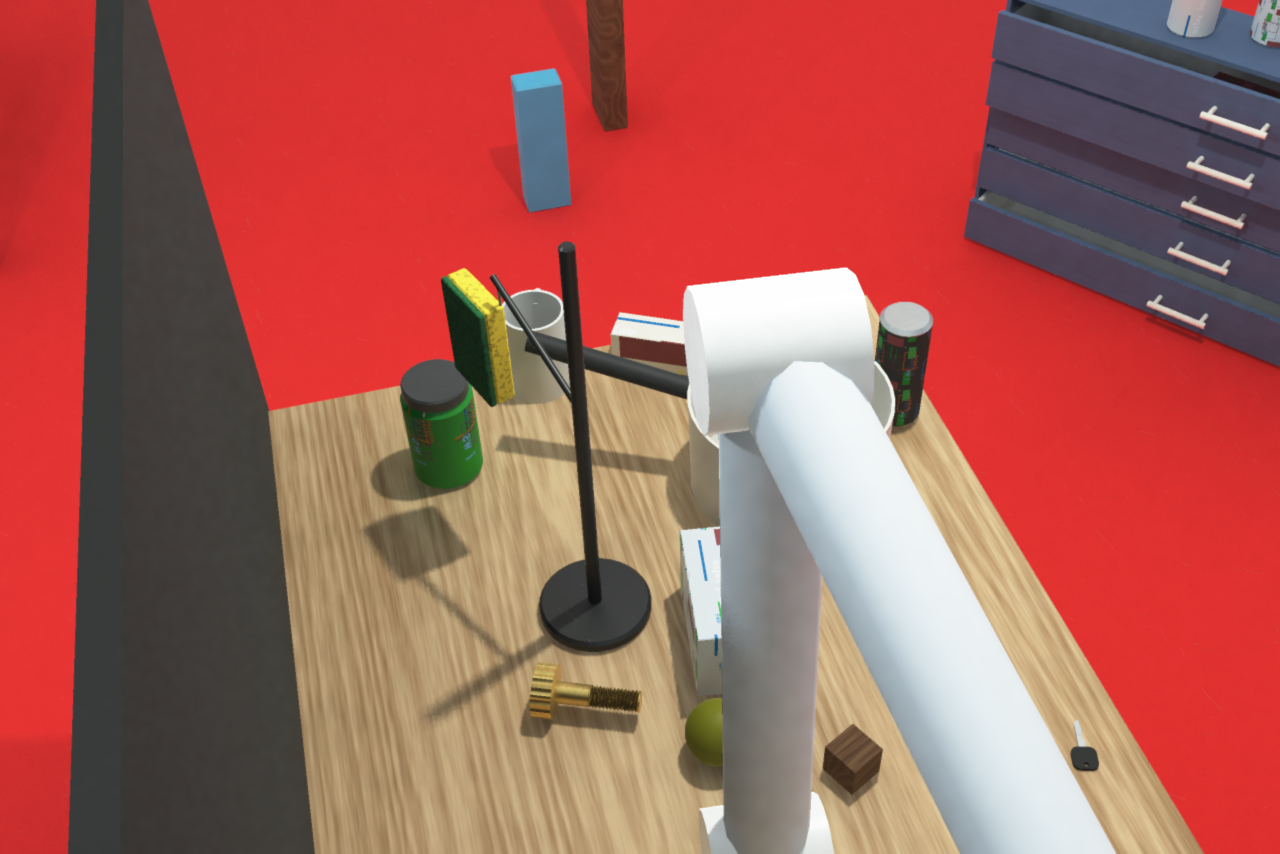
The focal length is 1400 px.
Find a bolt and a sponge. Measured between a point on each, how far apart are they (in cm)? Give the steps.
Bolt: pixel (574, 694), depth: about 121.7 cm
Sponge: pixel (478, 337), depth: about 120.8 cm
Difference in the image plane: about 32.0 cm
Depth difference = 121.7 - 120.8 = 0.9 cm
Straight-line distance = sqrt(difference in the image plane^2 + depth difference^2) = sqrt(32.0^2 + 0.9^2) = 32.0 cm
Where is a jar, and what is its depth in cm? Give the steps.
Pixel: (441, 424)
Edges: (429, 360), (454, 486)
Span in pixels = sqrt((454 - 429)^2 + (486 - 360)^2) = 128 px
True span: about 13.2 cm
Distance = focal length * true span / span in pixels = 1400 * 13.2 / 128 = 144.4 cm
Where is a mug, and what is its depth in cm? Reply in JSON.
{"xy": [528, 365], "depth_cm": 148.9}
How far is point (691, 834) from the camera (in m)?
1.154
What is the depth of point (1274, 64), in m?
2.227
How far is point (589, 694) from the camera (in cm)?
121.6
